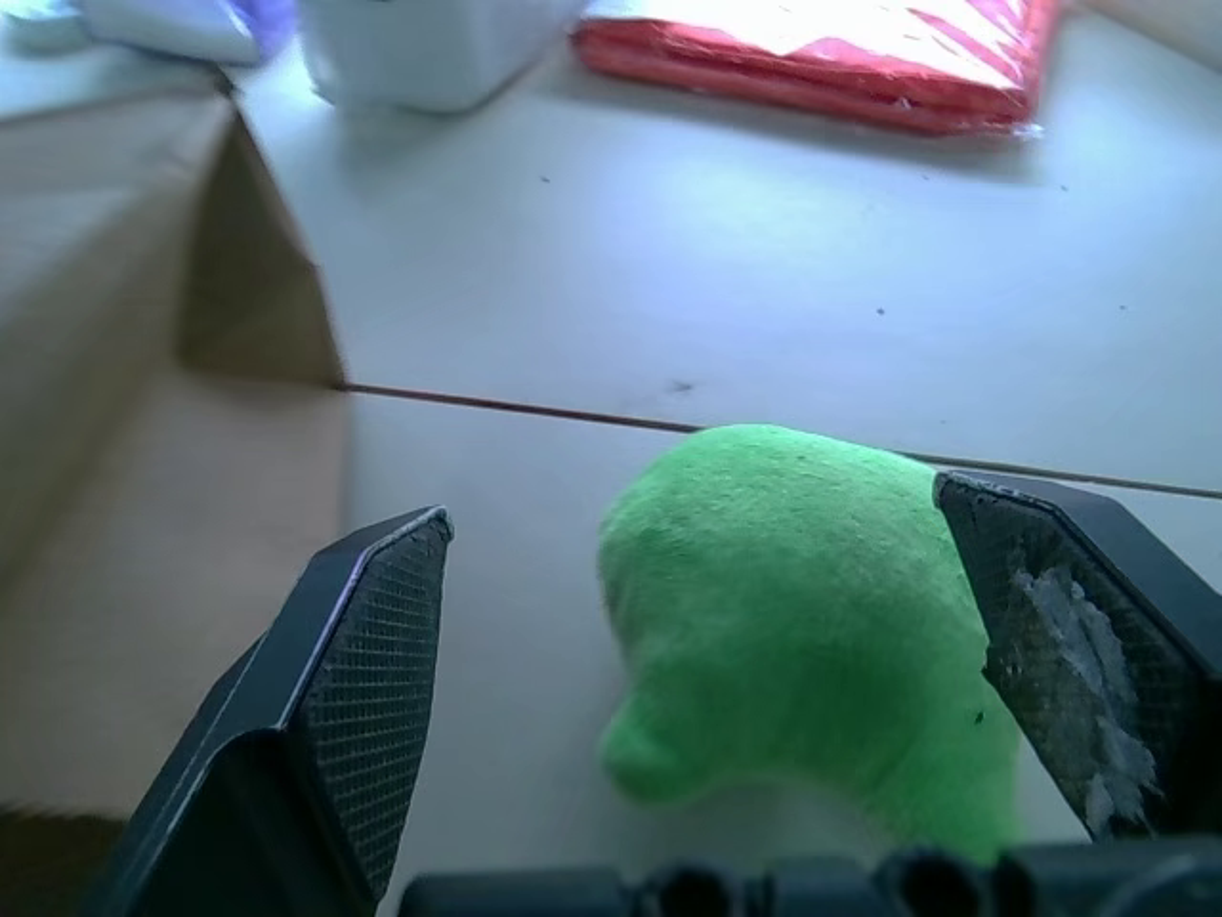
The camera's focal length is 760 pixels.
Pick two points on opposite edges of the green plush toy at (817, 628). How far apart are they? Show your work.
True span ≈ 5.9 cm
Edges: (792, 776), (849, 445)
Span in pixels = √((849 - 792)² + (776 - 445)²) = 336 px
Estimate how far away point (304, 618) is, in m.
0.07
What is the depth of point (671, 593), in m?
0.13
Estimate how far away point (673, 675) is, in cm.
12.1
